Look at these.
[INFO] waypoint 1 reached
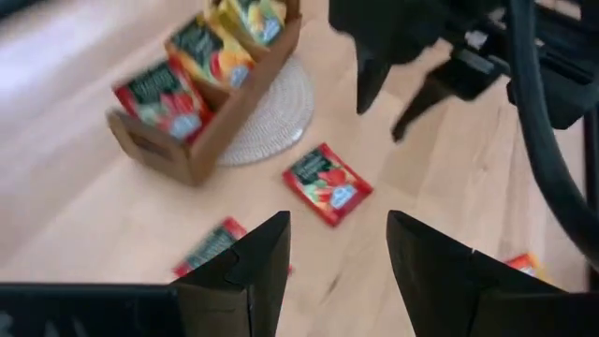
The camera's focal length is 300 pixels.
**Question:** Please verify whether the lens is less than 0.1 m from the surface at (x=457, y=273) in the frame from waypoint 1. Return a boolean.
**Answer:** true

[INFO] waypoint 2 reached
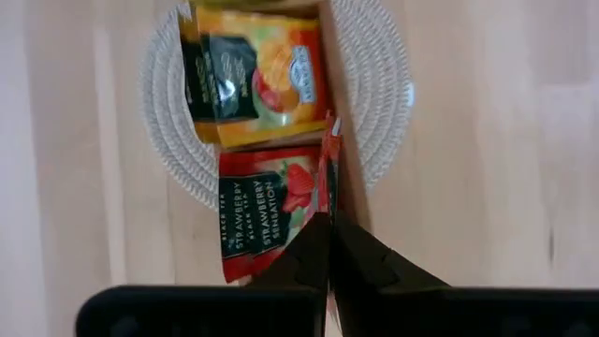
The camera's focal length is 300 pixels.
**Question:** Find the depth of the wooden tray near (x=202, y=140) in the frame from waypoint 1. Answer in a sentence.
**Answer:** Seen from the camera, the wooden tray near (x=202, y=140) in the frame from waypoint 1 lies at a depth of 0.255 m.

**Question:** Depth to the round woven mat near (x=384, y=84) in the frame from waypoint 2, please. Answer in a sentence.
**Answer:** Relative to the camera, the round woven mat near (x=384, y=84) in the frame from waypoint 2 sits at a depth of 0.223 m.

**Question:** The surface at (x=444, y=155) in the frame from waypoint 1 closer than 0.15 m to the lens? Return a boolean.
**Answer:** false

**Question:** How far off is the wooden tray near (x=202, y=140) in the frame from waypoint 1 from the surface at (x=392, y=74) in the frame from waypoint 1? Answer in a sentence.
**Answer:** The estimated distance from the wooden tray near (x=202, y=140) in the frame from waypoint 1 to the surface at (x=392, y=74) in the frame from waypoint 1 is 0.289 m.

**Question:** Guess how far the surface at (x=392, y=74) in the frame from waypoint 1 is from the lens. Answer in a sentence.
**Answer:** The distance from the camera to the surface at (x=392, y=74) in the frame from waypoint 1 is 0.421 m.

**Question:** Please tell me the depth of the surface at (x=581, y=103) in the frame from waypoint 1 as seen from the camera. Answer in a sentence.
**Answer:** The surface at (x=581, y=103) in the frame from waypoint 1 is at a depth of 0.129 m.

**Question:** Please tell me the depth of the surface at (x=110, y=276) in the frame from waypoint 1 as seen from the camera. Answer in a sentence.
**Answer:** The distance from the camera to the surface at (x=110, y=276) in the frame from waypoint 1 is 0.241 m.

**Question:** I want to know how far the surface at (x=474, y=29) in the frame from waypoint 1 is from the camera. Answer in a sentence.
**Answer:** The surface at (x=474, y=29) in the frame from waypoint 1 sits 0.160 m from the camera.

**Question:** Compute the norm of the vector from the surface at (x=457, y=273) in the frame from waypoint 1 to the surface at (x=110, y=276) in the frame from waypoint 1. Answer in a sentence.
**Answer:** The Euclidean distance from the surface at (x=457, y=273) in the frame from waypoint 1 to the surface at (x=110, y=276) in the frame from waypoint 1 measures 0.265 m.

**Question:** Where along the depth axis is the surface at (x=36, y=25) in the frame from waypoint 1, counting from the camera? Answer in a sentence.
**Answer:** The range from the camera to the surface at (x=36, y=25) in the frame from waypoint 1 is 0.366 m.

